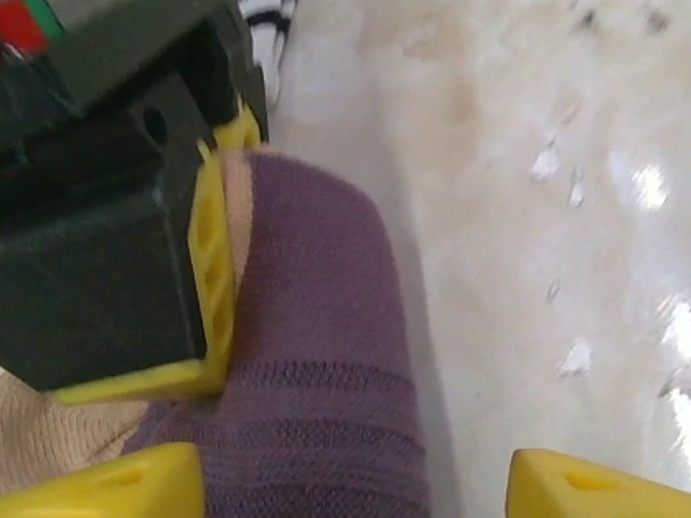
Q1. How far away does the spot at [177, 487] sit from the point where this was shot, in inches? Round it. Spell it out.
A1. Three inches.

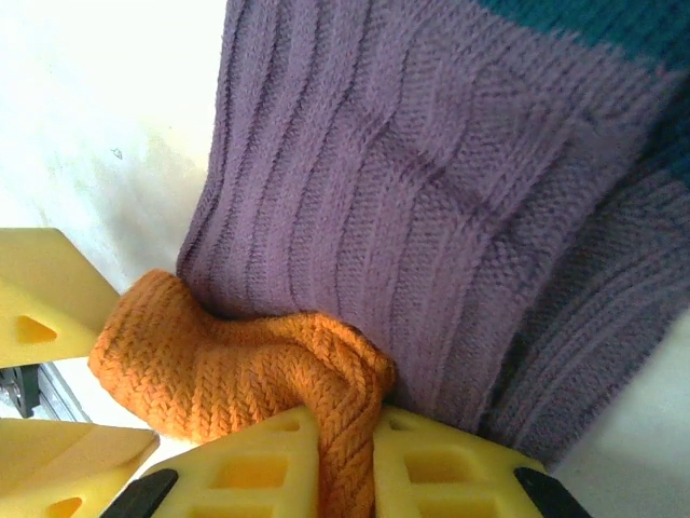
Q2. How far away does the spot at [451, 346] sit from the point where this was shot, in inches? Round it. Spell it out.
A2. Three inches.

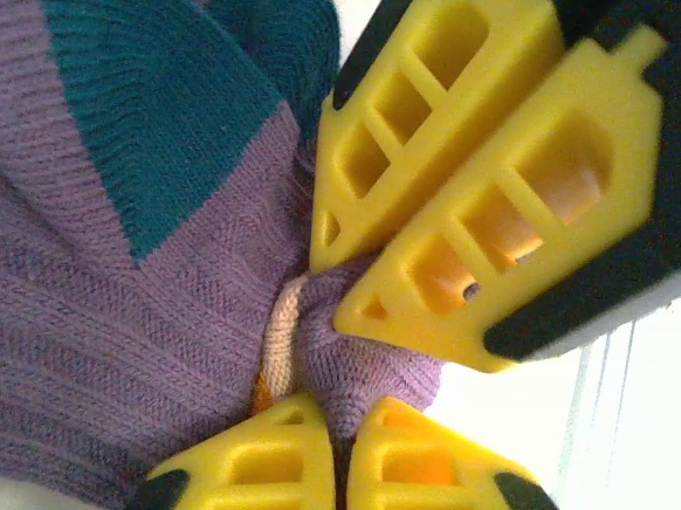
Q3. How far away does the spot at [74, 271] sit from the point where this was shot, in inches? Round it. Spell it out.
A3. Three inches.

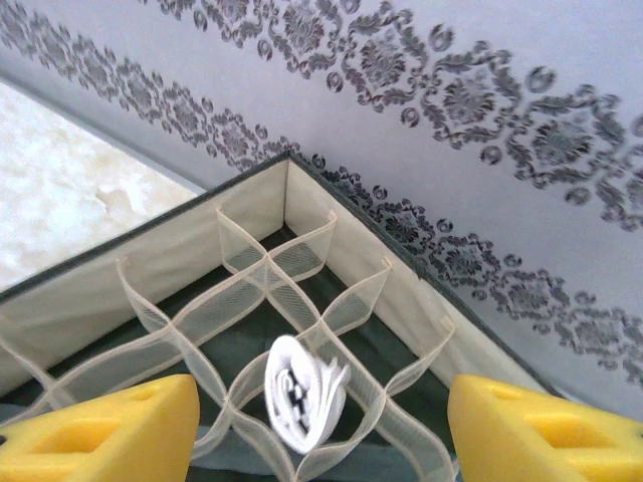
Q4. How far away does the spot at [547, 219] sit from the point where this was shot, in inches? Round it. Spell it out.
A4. Eleven inches.

